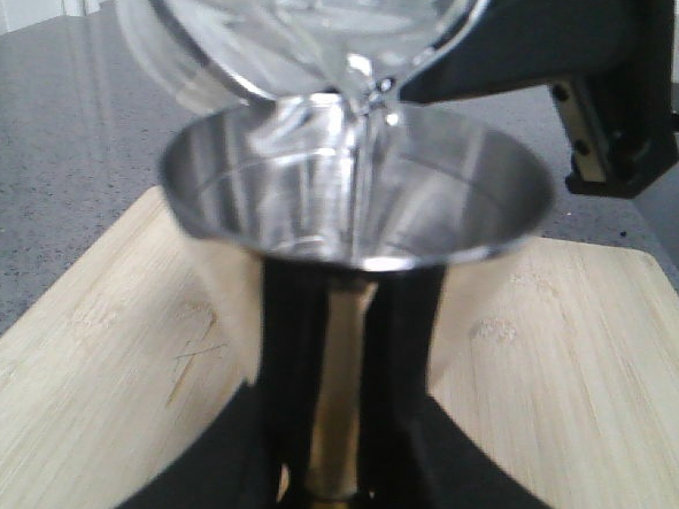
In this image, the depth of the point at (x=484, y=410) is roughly 0.203 m.
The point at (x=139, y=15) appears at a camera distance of 0.104 m.
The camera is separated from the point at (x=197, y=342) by 0.218 m.
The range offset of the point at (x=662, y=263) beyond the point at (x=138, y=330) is 0.112 m.
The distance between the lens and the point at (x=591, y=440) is 0.197 m.
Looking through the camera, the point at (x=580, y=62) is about 0.101 m away.
